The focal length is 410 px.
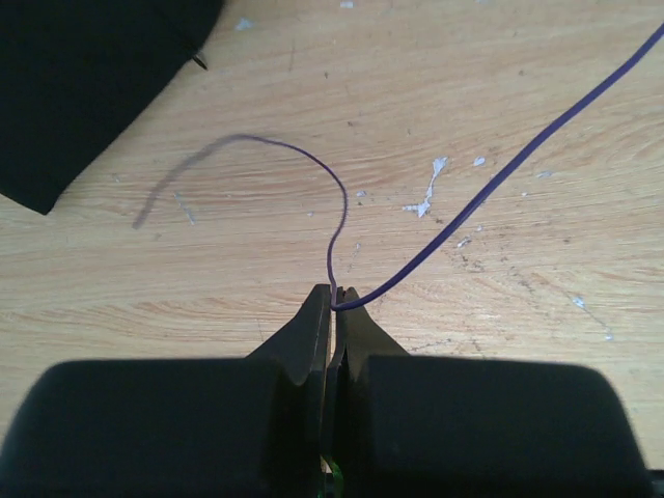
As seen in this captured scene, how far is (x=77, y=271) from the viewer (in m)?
0.302

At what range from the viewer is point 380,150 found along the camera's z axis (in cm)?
25.6

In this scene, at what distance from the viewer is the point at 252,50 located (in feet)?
0.849

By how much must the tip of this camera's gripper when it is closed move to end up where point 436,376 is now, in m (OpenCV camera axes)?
(0.015, -0.008, -0.116)

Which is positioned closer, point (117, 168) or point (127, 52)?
point (127, 52)

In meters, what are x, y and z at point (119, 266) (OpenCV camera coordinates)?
(-0.156, 0.012, 0.296)

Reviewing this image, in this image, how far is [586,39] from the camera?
0.754 feet

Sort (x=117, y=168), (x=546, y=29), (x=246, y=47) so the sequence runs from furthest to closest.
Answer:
(x=117, y=168), (x=246, y=47), (x=546, y=29)

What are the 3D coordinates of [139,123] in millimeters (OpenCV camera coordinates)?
(-133, -87, 277)

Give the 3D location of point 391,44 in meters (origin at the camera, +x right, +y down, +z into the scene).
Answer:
(0.036, -0.125, 0.246)

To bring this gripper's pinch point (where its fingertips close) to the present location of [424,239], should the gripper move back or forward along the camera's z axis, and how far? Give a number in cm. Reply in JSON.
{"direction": "forward", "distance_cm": 11.0}

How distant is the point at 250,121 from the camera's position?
266mm

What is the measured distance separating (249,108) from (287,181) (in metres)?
0.053

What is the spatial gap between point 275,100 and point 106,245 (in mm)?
163

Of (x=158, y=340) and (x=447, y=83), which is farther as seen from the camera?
(x=158, y=340)

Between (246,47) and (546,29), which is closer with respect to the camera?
(546,29)

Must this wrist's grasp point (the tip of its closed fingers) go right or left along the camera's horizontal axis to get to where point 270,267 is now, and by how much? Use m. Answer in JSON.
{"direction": "left", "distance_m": 0.036}

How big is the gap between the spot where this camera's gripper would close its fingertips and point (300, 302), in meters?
0.132

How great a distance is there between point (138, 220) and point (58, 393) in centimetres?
28.3

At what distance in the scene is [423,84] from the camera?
24.7cm

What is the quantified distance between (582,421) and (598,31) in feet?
0.899

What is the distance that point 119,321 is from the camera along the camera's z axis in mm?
303

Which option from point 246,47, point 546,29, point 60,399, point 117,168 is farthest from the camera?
point 117,168

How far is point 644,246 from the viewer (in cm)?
24.1

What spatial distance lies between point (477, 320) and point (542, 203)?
8.3cm

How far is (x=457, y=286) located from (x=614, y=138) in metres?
0.126

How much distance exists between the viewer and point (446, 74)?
0.800 ft
